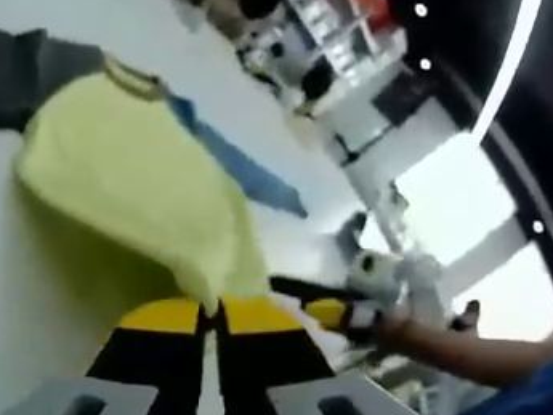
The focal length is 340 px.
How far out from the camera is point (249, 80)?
1206mm

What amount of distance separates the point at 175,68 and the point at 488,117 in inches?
181.97

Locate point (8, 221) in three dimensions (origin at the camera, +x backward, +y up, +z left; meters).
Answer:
(-0.181, -0.018, 0.180)

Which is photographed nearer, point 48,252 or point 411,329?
point 48,252

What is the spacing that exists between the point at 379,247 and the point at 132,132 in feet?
4.618

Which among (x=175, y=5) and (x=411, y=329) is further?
(x=175, y=5)

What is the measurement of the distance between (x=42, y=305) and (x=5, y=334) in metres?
0.036

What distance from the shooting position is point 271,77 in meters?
1.367

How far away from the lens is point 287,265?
0.563m

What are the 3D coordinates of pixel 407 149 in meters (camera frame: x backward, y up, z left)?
(-5.478, 0.884, -2.275)

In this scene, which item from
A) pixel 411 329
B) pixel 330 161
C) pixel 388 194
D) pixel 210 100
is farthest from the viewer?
pixel 388 194

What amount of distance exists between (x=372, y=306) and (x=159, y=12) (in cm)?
86.6

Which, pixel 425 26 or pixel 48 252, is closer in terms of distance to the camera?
pixel 48 252

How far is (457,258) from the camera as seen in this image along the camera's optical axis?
4.947m

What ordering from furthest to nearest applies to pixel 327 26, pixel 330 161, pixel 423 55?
pixel 423 55, pixel 327 26, pixel 330 161

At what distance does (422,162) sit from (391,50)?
6.180 ft

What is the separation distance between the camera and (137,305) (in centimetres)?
25.2

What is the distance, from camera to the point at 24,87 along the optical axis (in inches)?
9.01

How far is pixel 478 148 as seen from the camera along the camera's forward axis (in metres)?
4.987

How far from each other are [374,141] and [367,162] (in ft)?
11.111

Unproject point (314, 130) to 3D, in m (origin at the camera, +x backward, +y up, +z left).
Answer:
(-1.845, 0.416, -0.219)

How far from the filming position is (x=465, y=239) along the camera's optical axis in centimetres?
494.0

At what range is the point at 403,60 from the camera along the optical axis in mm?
5540
